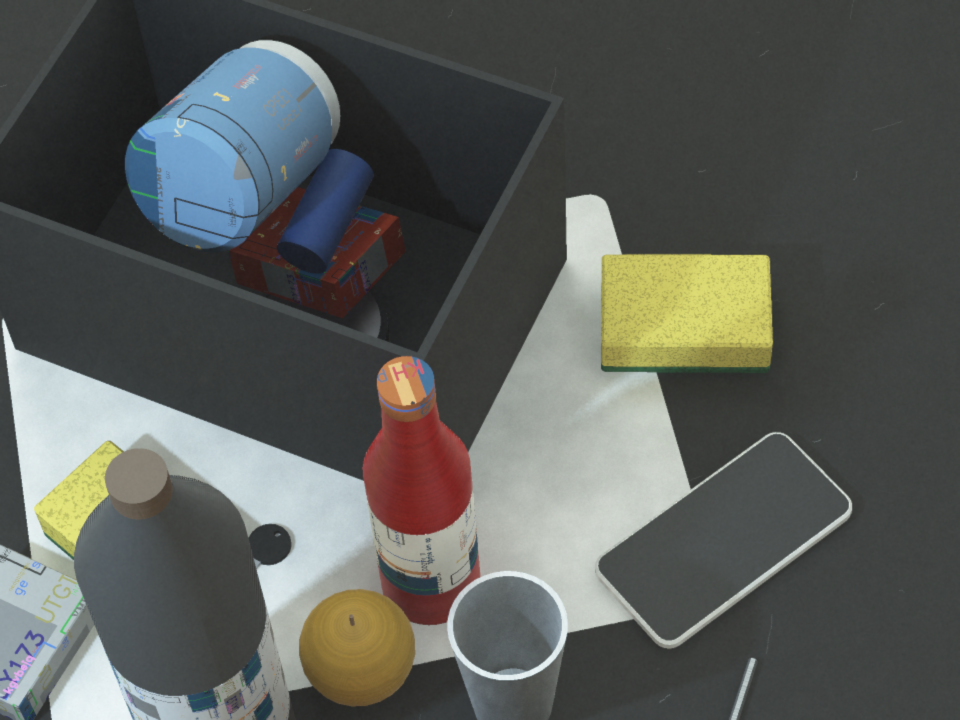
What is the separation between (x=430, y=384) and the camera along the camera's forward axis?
127.3 cm

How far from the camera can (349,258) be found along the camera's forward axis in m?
1.504

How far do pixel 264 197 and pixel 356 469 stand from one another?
18.5cm

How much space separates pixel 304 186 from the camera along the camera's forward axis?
1.626 metres

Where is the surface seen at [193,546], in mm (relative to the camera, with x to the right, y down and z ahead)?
(-139, 91, 1190)

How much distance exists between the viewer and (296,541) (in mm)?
1489

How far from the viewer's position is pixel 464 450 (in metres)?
1.351

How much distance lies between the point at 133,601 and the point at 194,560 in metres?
0.037

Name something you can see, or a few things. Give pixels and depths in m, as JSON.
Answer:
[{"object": "jar", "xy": [233, 145], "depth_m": 1.405}, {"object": "cup", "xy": [509, 643], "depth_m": 1.412}]

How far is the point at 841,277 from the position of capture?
157.4 cm

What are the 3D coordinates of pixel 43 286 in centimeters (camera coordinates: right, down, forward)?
(-26.4, -4.4, 147.7)

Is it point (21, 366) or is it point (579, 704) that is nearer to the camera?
point (579, 704)

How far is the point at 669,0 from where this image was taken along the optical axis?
1.701 m

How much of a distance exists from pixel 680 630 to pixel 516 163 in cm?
30.6

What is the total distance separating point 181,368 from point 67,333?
0.270 ft

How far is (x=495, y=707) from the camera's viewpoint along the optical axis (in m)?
1.366

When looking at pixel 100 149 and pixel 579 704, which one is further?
pixel 100 149

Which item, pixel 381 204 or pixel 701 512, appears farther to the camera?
pixel 381 204
